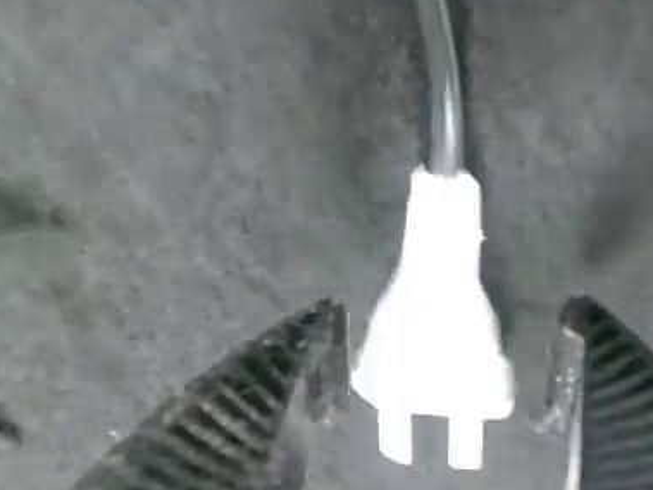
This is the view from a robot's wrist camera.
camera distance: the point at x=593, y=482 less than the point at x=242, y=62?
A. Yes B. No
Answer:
A.
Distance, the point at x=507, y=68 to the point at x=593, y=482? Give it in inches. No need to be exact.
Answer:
2 inches
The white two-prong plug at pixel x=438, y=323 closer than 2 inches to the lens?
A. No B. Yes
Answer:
A.
